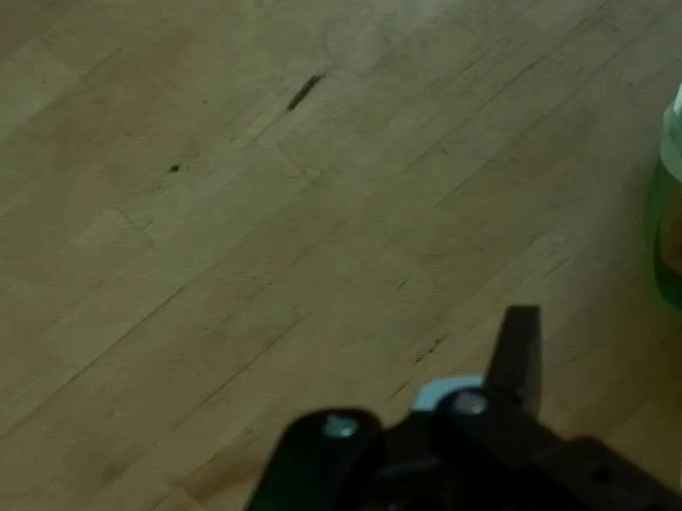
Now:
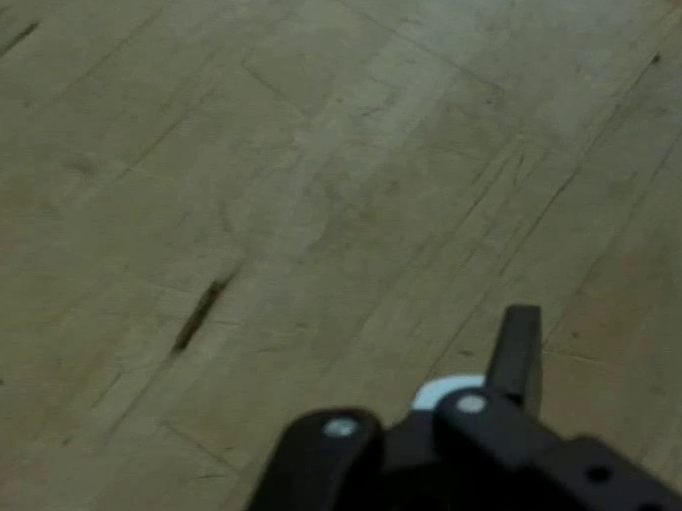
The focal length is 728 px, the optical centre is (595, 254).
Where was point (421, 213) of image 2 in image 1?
[436, 63]
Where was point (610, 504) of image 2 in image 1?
on the gripper
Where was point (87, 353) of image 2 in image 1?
[246, 99]
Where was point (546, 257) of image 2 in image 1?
[507, 108]
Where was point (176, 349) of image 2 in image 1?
[288, 108]
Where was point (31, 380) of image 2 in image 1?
[218, 105]
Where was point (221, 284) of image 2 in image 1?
[317, 78]
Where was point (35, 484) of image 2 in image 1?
[214, 157]
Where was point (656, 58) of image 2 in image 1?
out of view
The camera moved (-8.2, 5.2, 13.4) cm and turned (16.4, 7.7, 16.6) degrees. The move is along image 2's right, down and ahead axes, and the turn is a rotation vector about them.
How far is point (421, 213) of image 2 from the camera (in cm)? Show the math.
Same point in image 1: (436, 63)
Lens distortion: small
Without the rotation = (436, 63) rotated by (-16.4, -7.7, -16.6) degrees = (316, 338)
Shift in y = 338 - 213 = 125 px
Pixels from centre = 338 - 254 = 84 px
Depth = (focal length · move down - pixels from centre · move ahead) / shift = (728 · 5.2 - 84 · 13.4) / 125 = (3785.6 - 1125.6) / 125 = 2660 / 125 = 21.3 cm
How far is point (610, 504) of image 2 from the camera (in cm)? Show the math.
Same point in image 1: it moves with the camera, so can't triangulate
Depth by eye ≈ 8.6 cm
